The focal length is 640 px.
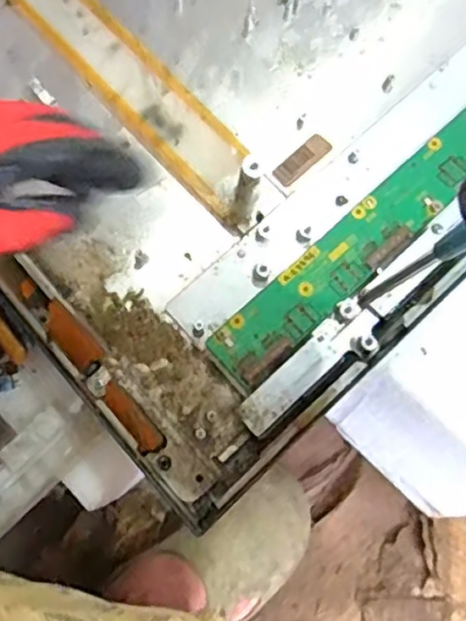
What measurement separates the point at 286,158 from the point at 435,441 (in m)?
0.237

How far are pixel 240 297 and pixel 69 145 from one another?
192 millimetres

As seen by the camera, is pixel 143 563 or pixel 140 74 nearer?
pixel 140 74

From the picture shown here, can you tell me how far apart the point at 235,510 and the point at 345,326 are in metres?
0.286

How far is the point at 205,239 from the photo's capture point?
0.455 meters

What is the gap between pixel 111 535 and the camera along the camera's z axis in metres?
0.674

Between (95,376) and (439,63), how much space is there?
35.5cm

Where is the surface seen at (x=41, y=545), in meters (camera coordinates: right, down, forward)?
(-0.198, 0.239, 0.675)

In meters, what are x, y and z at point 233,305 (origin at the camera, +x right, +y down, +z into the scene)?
(-0.001, -0.004, 0.445)

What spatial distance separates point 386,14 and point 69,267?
324 millimetres

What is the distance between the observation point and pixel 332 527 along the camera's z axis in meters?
0.706

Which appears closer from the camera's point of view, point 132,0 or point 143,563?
point 132,0

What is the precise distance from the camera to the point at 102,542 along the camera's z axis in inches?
26.43

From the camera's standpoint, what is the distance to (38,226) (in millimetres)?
297

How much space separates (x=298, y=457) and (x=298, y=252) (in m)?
0.337

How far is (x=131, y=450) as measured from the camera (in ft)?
1.322

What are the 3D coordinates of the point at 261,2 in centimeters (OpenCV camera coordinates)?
(2.3, -24.9, 49.7)

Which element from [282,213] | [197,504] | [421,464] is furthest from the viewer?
[421,464]

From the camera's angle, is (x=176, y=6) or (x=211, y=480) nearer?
(x=211, y=480)

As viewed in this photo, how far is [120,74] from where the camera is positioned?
47.0 cm

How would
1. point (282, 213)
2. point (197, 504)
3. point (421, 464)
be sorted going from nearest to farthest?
point (197, 504)
point (282, 213)
point (421, 464)

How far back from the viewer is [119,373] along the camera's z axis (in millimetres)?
430

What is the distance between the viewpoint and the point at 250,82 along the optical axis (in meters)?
0.487
